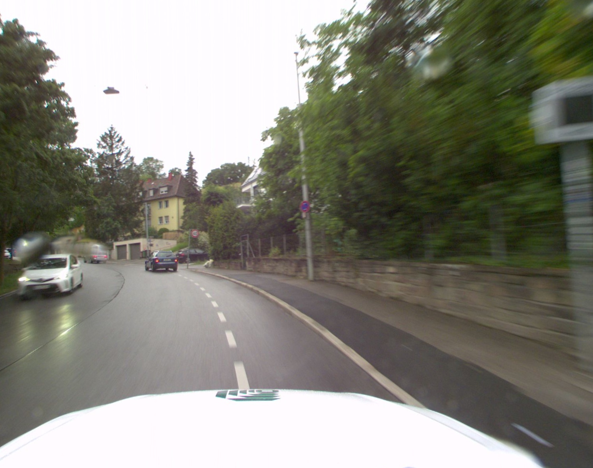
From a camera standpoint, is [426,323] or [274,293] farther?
[274,293]

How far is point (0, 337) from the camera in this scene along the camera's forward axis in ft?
21.4

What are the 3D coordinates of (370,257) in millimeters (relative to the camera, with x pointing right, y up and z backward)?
(1853, -616, -10566)

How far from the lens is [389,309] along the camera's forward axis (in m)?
8.01

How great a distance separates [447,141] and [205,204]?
62.4m

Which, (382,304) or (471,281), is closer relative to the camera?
(471,281)

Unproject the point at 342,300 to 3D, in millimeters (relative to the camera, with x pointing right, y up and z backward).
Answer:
(1027, -1566, -9388)

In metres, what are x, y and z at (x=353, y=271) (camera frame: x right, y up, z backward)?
(1.56, -1.07, -11.46)

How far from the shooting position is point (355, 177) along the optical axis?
9646mm

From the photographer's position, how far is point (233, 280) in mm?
16127

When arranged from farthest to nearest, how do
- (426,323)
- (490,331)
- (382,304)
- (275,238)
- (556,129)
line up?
(275,238), (382,304), (426,323), (490,331), (556,129)

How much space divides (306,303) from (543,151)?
17.8ft

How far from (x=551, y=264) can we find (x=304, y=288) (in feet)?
22.9

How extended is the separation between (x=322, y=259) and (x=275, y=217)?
40.9 ft

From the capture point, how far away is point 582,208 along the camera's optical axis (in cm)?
536

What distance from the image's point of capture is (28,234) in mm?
22528

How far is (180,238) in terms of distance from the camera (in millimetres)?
49623

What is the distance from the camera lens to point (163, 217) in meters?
66.4

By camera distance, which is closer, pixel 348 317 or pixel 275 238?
pixel 348 317

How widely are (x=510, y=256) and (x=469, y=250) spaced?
3.75 feet

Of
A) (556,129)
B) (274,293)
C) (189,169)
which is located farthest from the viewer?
(189,169)

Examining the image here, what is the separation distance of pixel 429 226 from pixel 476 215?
153 cm

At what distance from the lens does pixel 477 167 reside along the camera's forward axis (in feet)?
21.9
